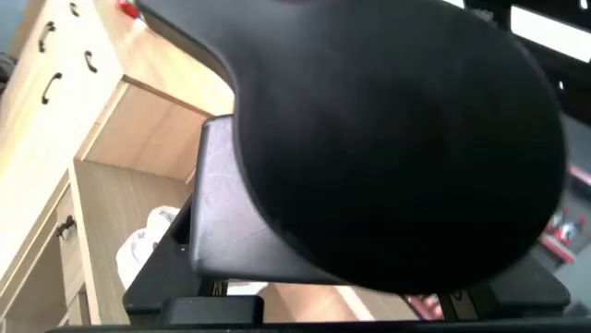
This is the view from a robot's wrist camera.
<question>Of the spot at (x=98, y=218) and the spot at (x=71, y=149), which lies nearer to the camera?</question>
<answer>spot at (x=98, y=218)</answer>
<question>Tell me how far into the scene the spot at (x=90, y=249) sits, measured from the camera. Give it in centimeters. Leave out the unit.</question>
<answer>58.5</answer>
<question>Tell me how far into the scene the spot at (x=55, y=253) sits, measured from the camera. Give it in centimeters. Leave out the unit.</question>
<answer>85.0</answer>
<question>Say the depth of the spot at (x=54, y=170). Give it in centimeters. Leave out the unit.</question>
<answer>82.9</answer>
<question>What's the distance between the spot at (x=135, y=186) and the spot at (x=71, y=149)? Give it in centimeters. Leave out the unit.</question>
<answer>18.8</answer>
